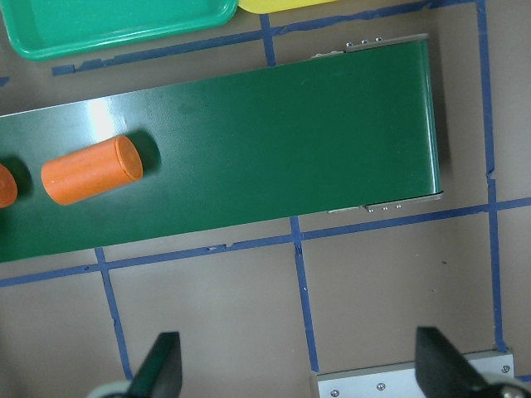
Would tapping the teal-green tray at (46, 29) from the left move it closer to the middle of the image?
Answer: Yes
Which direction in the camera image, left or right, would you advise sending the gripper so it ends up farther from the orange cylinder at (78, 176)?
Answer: Right
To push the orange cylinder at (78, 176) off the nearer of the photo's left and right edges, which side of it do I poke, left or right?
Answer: Right
